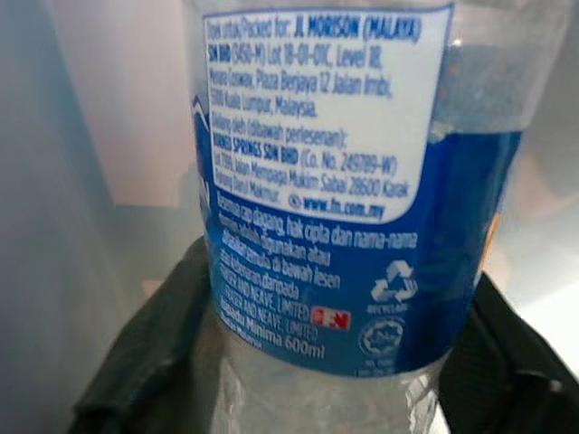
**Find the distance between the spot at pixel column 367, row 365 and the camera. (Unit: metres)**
Roughly 0.062 metres.

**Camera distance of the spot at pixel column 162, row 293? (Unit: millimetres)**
Roughly 70 millimetres.

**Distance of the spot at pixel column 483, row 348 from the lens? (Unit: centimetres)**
Roughly 6.5 centimetres.

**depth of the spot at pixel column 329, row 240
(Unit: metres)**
Roughly 0.056 metres.

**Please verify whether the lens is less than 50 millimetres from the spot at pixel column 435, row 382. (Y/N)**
N.

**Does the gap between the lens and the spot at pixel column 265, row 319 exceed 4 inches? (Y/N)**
N.

